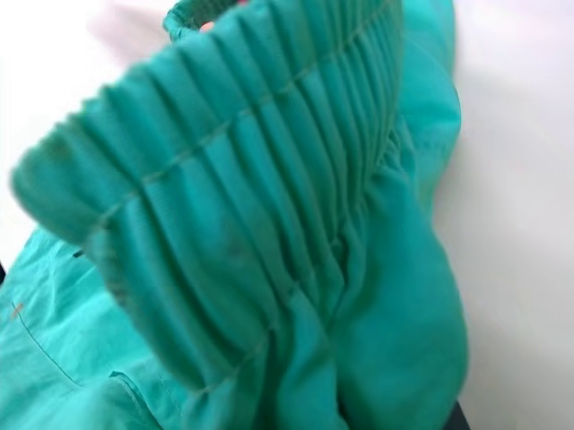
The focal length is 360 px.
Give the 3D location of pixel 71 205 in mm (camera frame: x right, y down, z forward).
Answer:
(-46, -2, 76)

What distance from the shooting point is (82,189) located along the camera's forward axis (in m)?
0.077

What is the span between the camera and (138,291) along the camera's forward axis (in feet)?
0.272

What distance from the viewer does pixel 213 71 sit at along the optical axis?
84 millimetres

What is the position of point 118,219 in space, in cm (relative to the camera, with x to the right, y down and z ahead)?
(-3.7, 0.1, 7.9)

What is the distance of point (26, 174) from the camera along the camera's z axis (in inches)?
2.75

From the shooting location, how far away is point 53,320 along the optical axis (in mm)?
188

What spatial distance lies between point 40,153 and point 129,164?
0.017 metres

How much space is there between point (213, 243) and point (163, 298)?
18 millimetres

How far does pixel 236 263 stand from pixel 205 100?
0.039m

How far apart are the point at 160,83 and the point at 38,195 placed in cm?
3.6

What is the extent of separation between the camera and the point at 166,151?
0.080 m

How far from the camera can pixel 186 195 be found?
0.080 meters

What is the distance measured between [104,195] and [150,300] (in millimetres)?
26

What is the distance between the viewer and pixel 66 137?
0.072 metres

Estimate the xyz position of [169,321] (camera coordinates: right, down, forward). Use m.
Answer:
(-0.027, 0.026, 0.085)

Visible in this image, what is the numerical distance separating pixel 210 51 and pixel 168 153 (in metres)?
0.027

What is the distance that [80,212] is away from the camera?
7.8 cm
